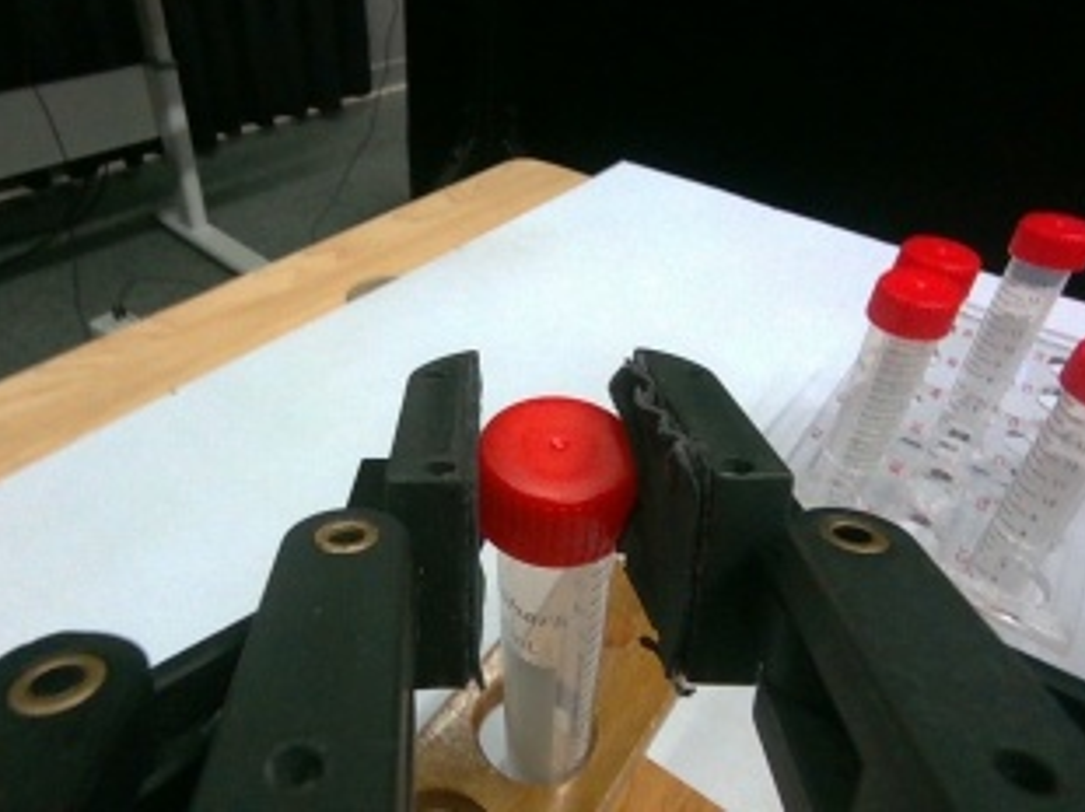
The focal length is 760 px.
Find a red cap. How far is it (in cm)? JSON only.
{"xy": [558, 488], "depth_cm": 8.3}
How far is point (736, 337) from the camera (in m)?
0.405
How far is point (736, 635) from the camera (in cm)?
7.7
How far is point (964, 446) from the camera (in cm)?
23.7
